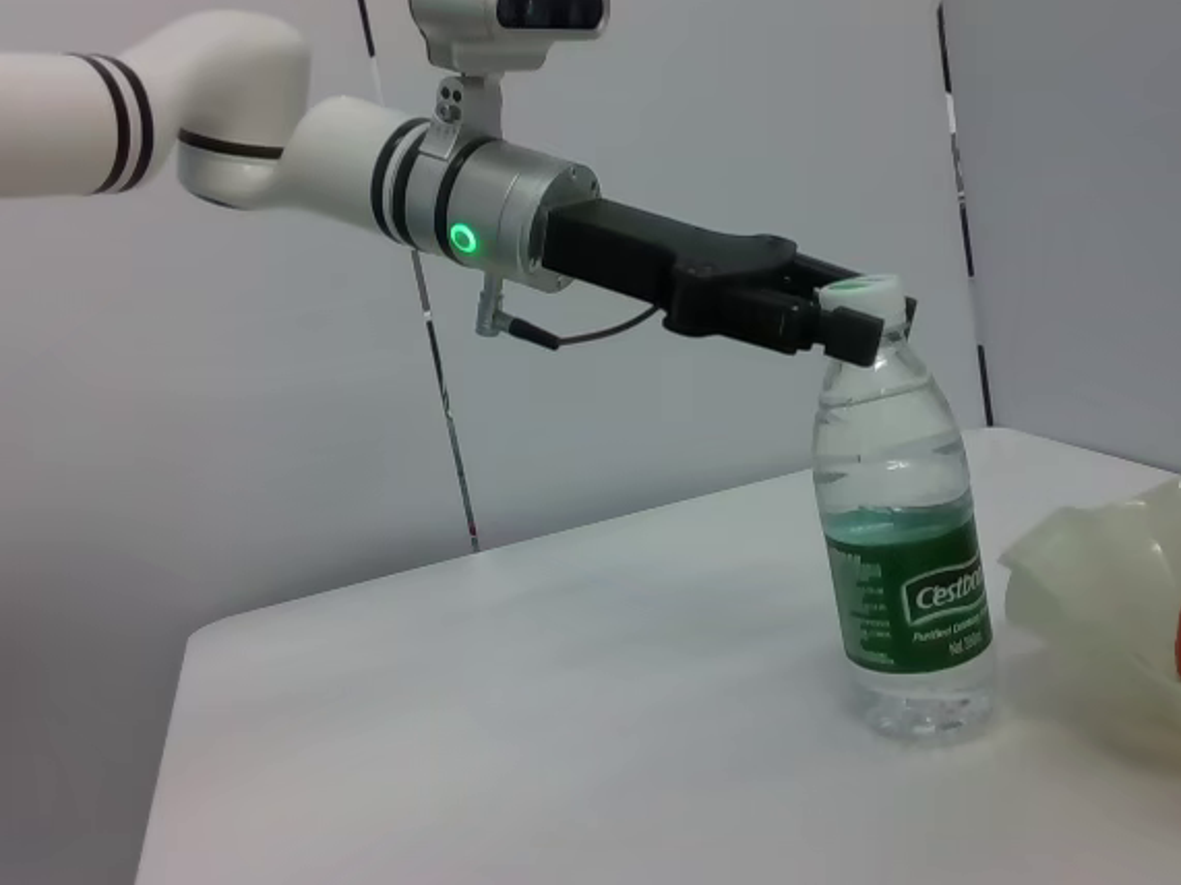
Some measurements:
If you cut the photo in half but wanted to keep the bottle @ (890, 451), which half would you throw away, right or left?
A) left
B) right
A
Of the left or right border of the picture, which does the bottle @ (890, 451) sit away from?
A) left
B) right
A
